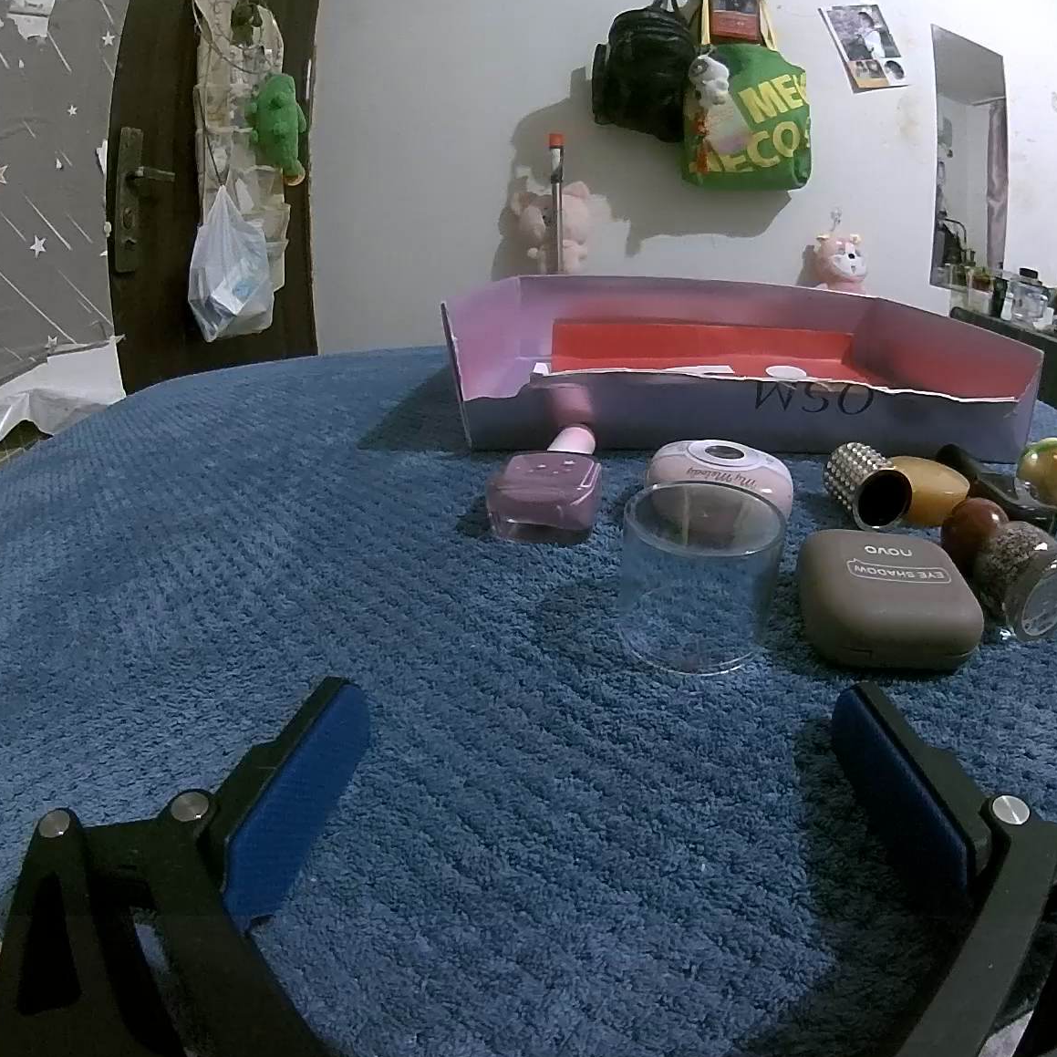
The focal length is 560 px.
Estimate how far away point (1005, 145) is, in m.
1.086
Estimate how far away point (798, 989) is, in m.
0.060
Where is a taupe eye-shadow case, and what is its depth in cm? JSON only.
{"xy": [890, 598], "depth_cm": 12.2}
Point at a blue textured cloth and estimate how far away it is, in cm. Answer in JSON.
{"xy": [192, 585], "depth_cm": 15.1}
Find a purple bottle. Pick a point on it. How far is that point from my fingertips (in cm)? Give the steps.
Where the fingertips would meet: at (595, 673), depth ~ 13.1 cm
Purple bottle: at (545, 495), depth ~ 17.6 cm
Ahead = object depth - fingertip depth = 17.6 - 13.1 = 4.5 cm
Right of the fingertips ~ -1.6 cm
Down from the fingertips ~ -4.5 cm
Distance = sqrt(ahead**2 + right**2 + down**2) = sqrt(4.5**2 + (-1.6)**2 + (-4.5)**2) = 6.6 cm
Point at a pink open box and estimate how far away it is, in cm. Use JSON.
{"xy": [740, 402], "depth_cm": 23.3}
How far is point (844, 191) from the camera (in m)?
1.219
